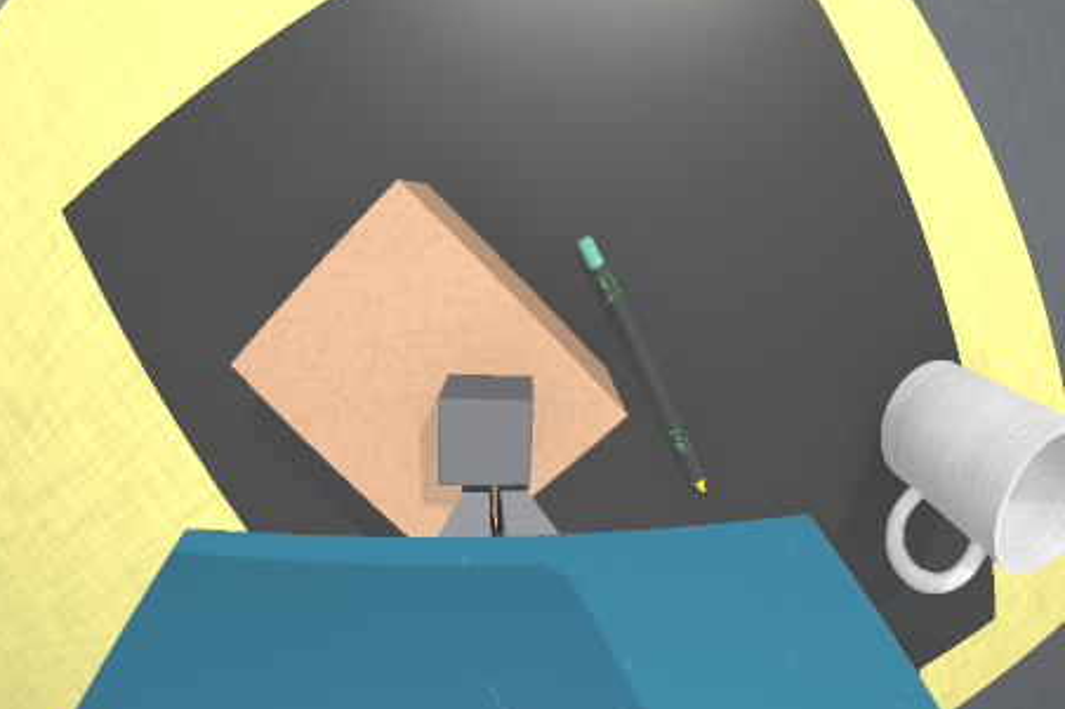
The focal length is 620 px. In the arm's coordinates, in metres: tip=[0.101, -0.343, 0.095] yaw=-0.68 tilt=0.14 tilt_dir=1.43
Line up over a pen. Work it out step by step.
Pen: at (642, 359)
Where the gripper would land: (502, 426)
Gap right in the image ≈ 0.061 m
Gap up in the image ≈ -0.002 m
Image right, in the arm's axes = (cos(yaw), sin(yaw)) = (cos(-0.68), sin(-0.68)) = (0.778, -0.629)
Image up, in the arm's axes = (-sin(yaw), cos(yaw)) = (0.629, 0.778)
Move = gap right × image right + gap up × image up = 0.061 × (0.778, -0.629) + (-0.002) × (0.629, 0.778) = (0.046, -0.040) m
New position = tip + move = (0.101, -0.343) + (0.046, -0.040) = (0.147, -0.383) m
Distance to move = √(0.046² + (-0.040)²) = 0.061 m
Lined up before the move (within 0.02 m)? 0.061 ≥ 0.02, so no
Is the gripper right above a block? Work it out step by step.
Block: at (486, 429)
Where the gripper would land: (502, 426)
Gap right in the image ≈ -0.005 m
Gap up in the image ≈ -0.002 m
Image right, in the arm's axes = (cos(yaw), sin(yaw)) = (cos(-0.68), sin(-0.68)) = (0.778, -0.629)
Image up, in the arm's axes = (-sin(yaw), cos(yaw)) = (0.629, 0.778)
Move = gap right × image right + gap up × image up = -0.005 × (0.778, -0.629) + (-0.002) × (0.629, 0.778) = (-0.005, 0.002) m
New position = tip + move = (0.101, -0.343) + (-0.005, 0.002) = (0.096, -0.341) m
Distance to move = √((-0.005)² + 0.002²) = 0.005 m
Lined up (within 0.02 m)? 0.005 < 0.02, so yes
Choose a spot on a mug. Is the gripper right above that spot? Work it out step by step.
Mug: at (974, 472)
Where the gripper would land: (502, 426)
Gap right in the image ≈ 0.201 m
Gap up in the image ≈ -0.034 m
Image right, in the arm's axes = (cos(yaw), sin(yaw)) = (cos(-0.68), sin(-0.68)) = (0.778, -0.629)
Image up, in the arm's axes = (-sin(yaw), cos(yaw)) = (0.629, 0.778)
Move = gap right × image right + gap up × image up = 0.201 × (0.778, -0.629) + (-0.034) × (0.629, 0.778) = (0.135, -0.153) m
New position = tip + move = (0.101, -0.343) + (0.135, -0.153) = (0.236, -0.496) m
Distance to move = √(0.135² + (-0.153)²) = 0.204 m
Lined up (within 0.02 m)? 0.204 ≥ 0.02, so no
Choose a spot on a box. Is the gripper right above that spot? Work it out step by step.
Box: at (408, 340)
Where the gripper would land: (502, 426)
Gap right in the image ≈ -0.034 m
Gap up in the image ≈ 0.021 m
Image right, in the arm's axes = (cos(yaw), sin(yaw)) = (cos(-0.68), sin(-0.68)) = (0.778, -0.629)
Image up, in the arm's axes = (-sin(yaw), cos(yaw)) = (0.629, 0.778)
Move = gap right × image right + gap up × image up = -0.034 × (0.778, -0.629) + 0.021 × (0.629, 0.778) = (-0.013, 0.038) m
New position = tip + move = (0.101, -0.343) + (-0.013, 0.038) = (0.088, -0.305) m
Distance to move = √((-0.013)² + 0.038²) = 0.040 m
Lined up (within 0.02 m)? 0.040 ≥ 0.02, so no
